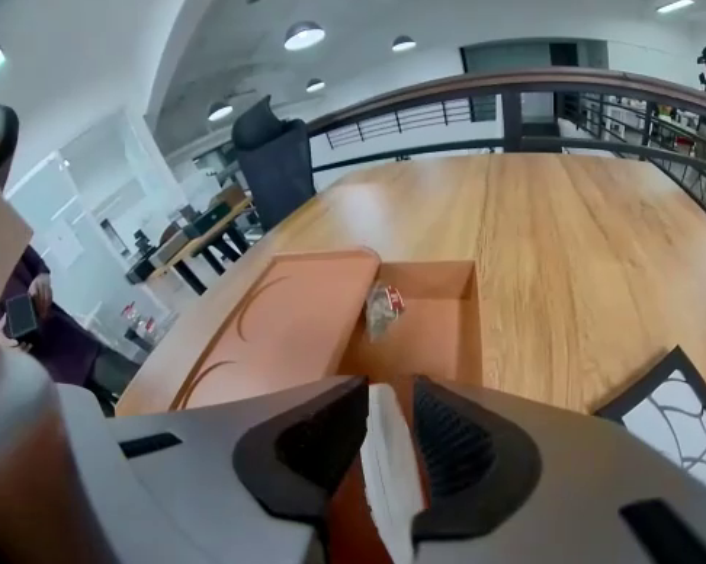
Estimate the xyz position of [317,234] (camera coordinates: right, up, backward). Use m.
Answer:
(-0.084, 0.109, -0.506)

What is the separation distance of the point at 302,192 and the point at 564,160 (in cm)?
99.5

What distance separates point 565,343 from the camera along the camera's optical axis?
15.2 centimetres

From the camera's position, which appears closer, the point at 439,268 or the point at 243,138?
the point at 439,268

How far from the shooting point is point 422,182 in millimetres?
514

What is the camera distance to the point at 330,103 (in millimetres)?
5204

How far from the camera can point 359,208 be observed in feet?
1.716

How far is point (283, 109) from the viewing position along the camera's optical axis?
16.872ft

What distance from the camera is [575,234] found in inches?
8.76

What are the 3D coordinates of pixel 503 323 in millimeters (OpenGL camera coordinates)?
(156, -47, -196)

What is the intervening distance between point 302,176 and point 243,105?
5.803 metres

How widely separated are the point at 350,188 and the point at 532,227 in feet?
1.759

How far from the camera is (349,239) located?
1.434 feet

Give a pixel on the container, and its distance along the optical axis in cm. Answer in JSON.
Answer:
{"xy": [451, 316], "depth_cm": 22.5}

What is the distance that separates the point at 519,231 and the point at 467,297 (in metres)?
0.164

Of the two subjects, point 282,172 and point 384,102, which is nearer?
point 384,102

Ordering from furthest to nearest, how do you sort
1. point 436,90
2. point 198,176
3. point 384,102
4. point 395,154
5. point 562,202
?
1. point 198,176
2. point 395,154
3. point 384,102
4. point 436,90
5. point 562,202

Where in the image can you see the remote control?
[390,483]

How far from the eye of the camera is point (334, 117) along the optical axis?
828mm
